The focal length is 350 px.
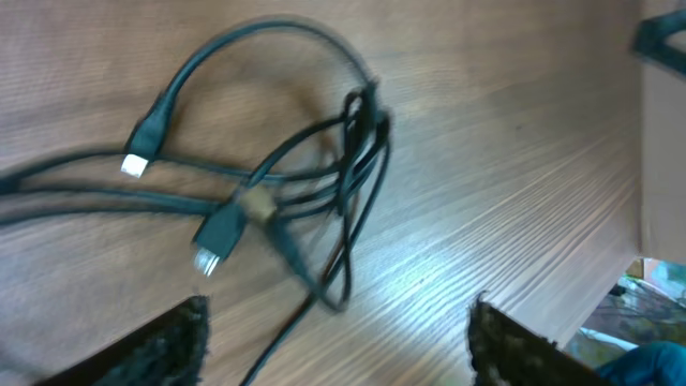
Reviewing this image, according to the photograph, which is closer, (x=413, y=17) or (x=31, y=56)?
(x=31, y=56)

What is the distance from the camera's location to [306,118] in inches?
9.42

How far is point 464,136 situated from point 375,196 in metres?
0.122

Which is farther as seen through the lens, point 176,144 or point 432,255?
point 432,255

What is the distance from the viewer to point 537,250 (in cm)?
44.1

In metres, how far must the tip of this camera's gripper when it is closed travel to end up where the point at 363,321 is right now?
0.205

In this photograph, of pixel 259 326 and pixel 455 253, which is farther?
pixel 455 253

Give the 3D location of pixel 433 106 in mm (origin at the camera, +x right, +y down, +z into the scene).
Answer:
(80, -78, 309)

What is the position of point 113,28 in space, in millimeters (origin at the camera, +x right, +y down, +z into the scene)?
(-117, -84, 173)

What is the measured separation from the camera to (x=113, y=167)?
0.179 m

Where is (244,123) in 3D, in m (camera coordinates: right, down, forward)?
(-0.062, -0.044, 0.216)

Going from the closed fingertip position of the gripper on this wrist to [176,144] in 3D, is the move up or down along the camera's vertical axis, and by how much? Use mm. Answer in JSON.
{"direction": "up", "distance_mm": 62}

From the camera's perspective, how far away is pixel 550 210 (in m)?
0.450

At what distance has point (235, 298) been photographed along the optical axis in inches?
8.77

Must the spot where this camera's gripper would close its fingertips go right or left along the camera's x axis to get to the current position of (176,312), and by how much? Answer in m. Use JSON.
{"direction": "left", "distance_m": 0.038}

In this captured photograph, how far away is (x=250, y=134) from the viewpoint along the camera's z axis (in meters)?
0.218

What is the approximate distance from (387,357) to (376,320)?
4.1cm

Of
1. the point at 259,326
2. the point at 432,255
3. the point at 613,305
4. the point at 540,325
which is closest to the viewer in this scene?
the point at 259,326

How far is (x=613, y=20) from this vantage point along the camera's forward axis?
19.96 inches

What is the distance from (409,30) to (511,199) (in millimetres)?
225

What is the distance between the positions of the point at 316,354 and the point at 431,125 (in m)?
0.212

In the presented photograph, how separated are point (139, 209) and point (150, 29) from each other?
96mm

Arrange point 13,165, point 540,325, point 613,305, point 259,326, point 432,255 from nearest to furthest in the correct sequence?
point 13,165 < point 259,326 < point 432,255 < point 540,325 < point 613,305

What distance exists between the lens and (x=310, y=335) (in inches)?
10.13

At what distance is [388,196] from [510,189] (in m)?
0.184

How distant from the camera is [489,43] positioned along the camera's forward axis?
0.346m

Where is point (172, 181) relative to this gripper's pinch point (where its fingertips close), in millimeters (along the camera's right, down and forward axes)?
(-96, -41, 100)
